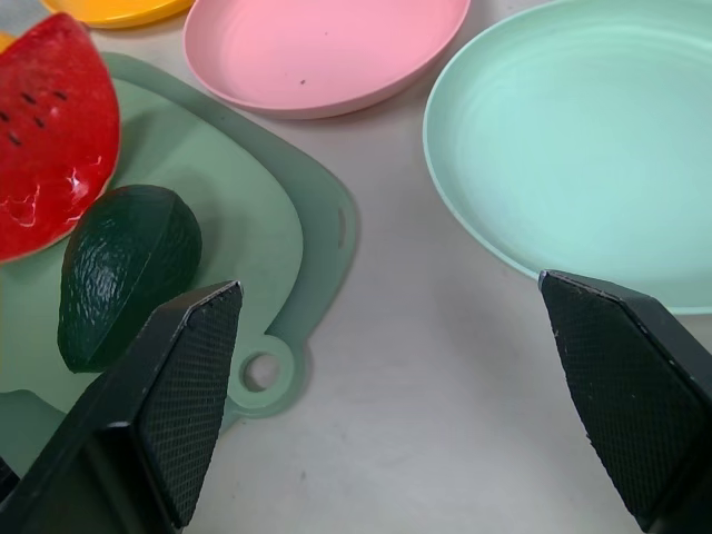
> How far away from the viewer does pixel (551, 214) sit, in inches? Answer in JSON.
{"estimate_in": 8.1}
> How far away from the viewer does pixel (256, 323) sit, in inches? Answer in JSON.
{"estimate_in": 8.2}
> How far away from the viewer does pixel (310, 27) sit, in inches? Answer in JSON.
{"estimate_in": 12.2}
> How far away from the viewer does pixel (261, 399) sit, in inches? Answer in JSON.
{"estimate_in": 7.6}
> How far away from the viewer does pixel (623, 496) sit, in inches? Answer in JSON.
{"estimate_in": 2.8}
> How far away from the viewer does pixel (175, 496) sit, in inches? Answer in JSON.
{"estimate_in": 2.6}
